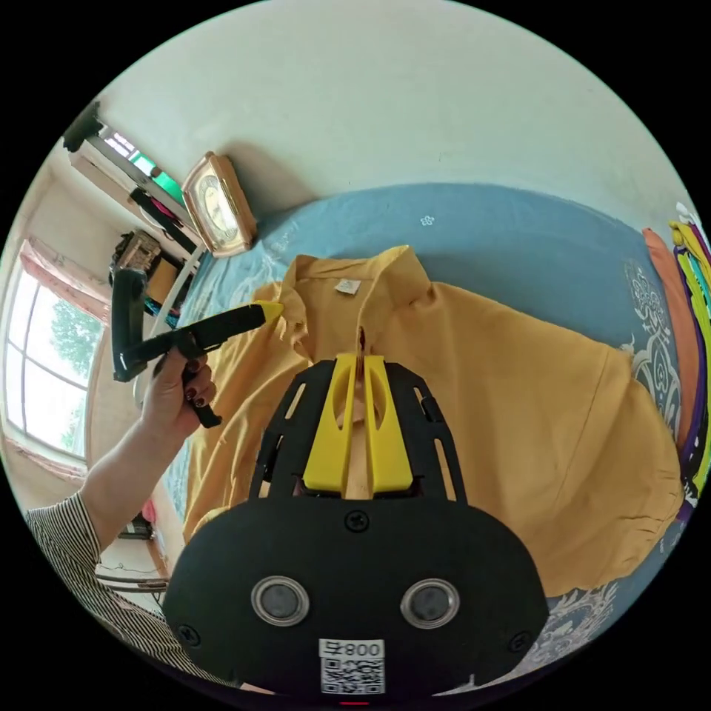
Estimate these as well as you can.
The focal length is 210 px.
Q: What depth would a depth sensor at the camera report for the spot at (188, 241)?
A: 709 mm.
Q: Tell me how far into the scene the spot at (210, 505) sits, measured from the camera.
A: 278 mm.
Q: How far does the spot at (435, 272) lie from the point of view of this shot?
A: 254 mm.
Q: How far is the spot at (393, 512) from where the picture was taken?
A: 46 mm.
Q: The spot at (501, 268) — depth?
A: 212 mm.
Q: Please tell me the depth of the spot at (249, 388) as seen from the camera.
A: 320 mm.
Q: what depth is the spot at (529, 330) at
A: 167 mm.
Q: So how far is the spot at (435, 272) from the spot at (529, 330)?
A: 142 mm.
